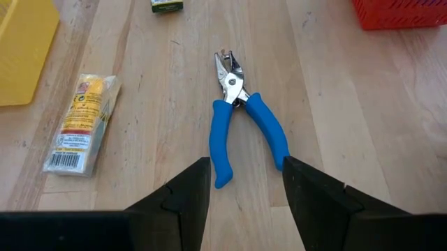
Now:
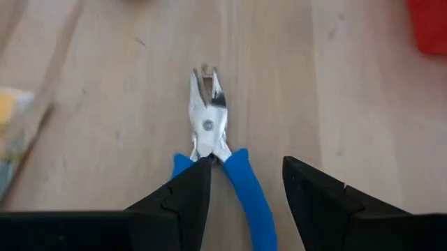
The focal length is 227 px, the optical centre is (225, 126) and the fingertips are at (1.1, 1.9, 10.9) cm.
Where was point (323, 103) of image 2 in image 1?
[305, 67]
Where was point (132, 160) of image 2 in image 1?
[183, 113]
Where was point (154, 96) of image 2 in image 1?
[190, 74]
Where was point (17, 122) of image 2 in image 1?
[106, 94]
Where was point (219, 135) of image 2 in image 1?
[240, 87]
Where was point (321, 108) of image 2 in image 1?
[304, 70]
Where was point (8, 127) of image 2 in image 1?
[102, 97]
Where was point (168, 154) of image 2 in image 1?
[207, 106]
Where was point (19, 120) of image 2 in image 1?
[107, 93]
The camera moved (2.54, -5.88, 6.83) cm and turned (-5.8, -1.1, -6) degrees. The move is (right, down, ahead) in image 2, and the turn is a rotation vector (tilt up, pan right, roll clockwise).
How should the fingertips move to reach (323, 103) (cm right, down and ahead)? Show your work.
Same point in image 1: (305, 67)
Lens distortion: small
Corrected for the turn = (305, 67) rotated by (5.8, 1.1, 6) degrees = (320, 51)
Shift in y = 51 − 103 = -52 px
Pixels from centre = 51 − 126 = -75 px
Depth = (focal length × move down − pixels from centre × move ahead) ÷ shift = (227 × (-5.88) − (-75) × 6.83) ÷ (-52) = (-1334.76 − (-512.25)) ÷ (-52) = -822.51 ÷ (-52) = 15.8 cm
Right of the camera = (x − centre x) × depth ÷ focal length = (323 − 225) × 15.8 ÷ 227 = 6.8 cm
Down from the camera = (y − centre y) × depth ÷ focal length = (103 − 126) × 15.8 ÷ 227 = -1.6 cm
Offset = (right, down, depth) − fingertips = (6.8, -1.6, 15.8) − (1.1, 1.9, 10.9) = (5.7, -3.5, 4.9) cm
Is that point where the fingertips would close? no
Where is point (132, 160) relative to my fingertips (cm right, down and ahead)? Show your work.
Same point in image 1: (183, 113)
Lens distortion: small
Corrected for the turn = (183, 113) rotated by (5.8, 1.1, 6) degrees = (190, 86)
Shift in y = 86 − 160 = -74 px
Pixels from centre = 86 − 126 = -40 px
Depth = (focal length × move down − pixels from centre × move ahead) ÷ shift = (227 × (-5.88) − (-40) × 6.83) ÷ (-74) = (-1334.76 − (-273.2)) ÷ (-74) = -1061.56 ÷ (-74) = 14.3 cm
Right of the camera = (x − centre x) × depth ÷ focal length = (132 − 225) × 14.3 ÷ 227 = -5.9 cm
Down from the camera = (y − centre y) × depth ÷ focal length = (160 − 126) × 14.3 ÷ 227 = 2.1 cm
Offset = (right, down, depth) − fingertips = (-5.9, 2.1, 14.3) − (1.1, 1.9, 10.9) = (-7.0, 0.2, 3.4) cm
Is that point where the fingertips would close? no
